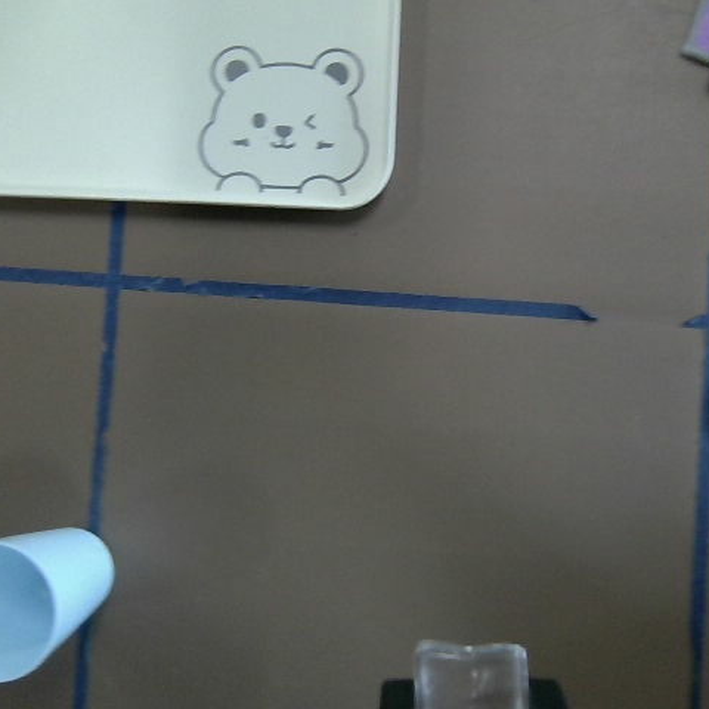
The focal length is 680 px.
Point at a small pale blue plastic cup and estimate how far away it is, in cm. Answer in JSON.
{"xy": [15, 594], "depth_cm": 43.3}
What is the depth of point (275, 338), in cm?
45.3
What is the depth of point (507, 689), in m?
0.152
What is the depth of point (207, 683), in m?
0.446
